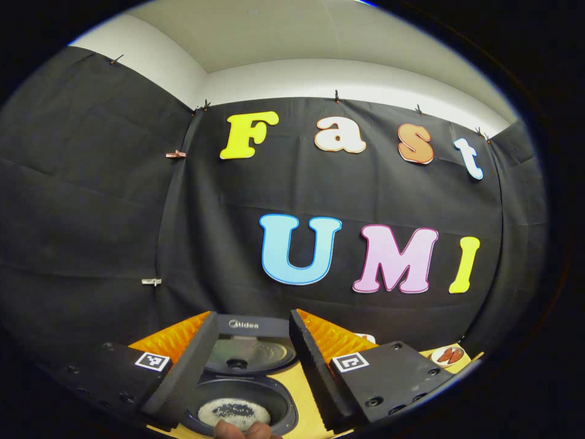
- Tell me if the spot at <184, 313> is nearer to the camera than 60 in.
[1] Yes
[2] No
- [1] Yes
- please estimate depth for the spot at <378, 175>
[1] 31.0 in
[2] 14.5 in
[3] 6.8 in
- [1] 31.0 in
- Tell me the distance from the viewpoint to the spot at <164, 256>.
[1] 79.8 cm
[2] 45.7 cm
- [1] 79.8 cm
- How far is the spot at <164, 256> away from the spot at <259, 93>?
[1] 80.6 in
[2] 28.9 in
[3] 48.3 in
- [3] 48.3 in
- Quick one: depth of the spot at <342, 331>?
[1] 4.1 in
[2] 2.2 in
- [1] 4.1 in
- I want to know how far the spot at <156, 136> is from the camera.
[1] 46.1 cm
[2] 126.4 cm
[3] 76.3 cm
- [3] 76.3 cm
